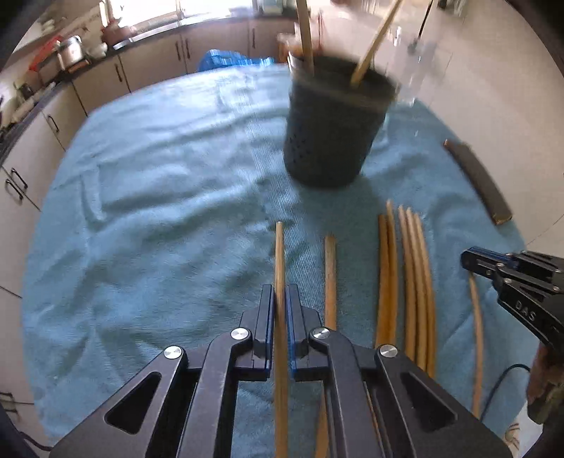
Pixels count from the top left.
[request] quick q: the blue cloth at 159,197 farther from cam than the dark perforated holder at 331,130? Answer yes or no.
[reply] Yes.
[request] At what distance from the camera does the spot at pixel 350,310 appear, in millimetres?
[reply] 137 millimeters.
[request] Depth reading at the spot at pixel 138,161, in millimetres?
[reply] 191 millimeters.
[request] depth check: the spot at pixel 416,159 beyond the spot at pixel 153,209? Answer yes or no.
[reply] Yes.
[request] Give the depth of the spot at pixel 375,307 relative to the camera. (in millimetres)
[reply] 138 millimeters.
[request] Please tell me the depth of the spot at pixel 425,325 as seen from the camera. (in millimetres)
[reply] 127 millimeters.
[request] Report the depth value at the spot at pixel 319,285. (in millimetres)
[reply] 144 millimeters.
